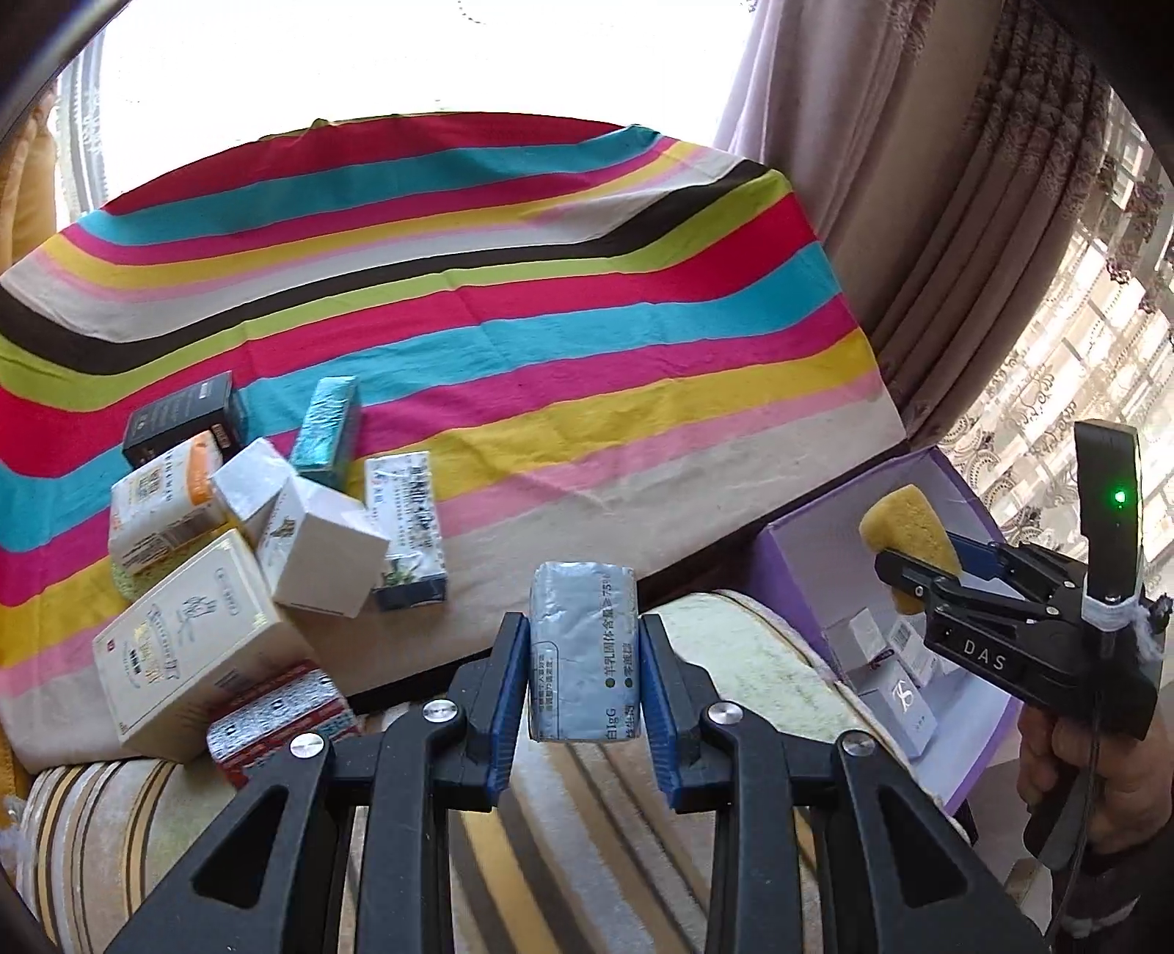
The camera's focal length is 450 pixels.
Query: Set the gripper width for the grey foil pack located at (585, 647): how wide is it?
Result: Approximately 25 mm.
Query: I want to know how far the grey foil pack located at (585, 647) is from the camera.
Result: Approximately 103 mm.
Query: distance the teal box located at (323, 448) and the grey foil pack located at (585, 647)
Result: Approximately 171 mm.
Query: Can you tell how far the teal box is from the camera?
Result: Approximately 198 mm.
